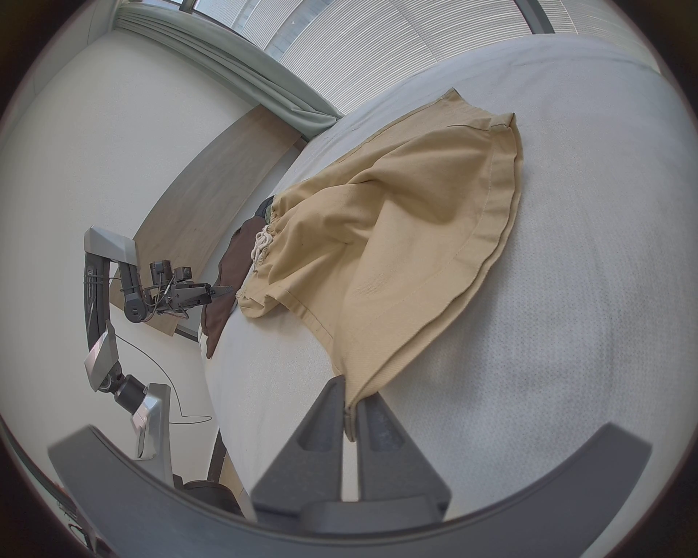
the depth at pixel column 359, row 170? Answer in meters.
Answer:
around 0.188 m
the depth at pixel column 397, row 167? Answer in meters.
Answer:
around 0.129 m
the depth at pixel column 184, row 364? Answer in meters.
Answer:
around 0.737 m
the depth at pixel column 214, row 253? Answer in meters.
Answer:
around 0.836 m
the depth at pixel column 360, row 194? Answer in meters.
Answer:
around 0.163 m
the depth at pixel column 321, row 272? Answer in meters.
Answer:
around 0.195 m
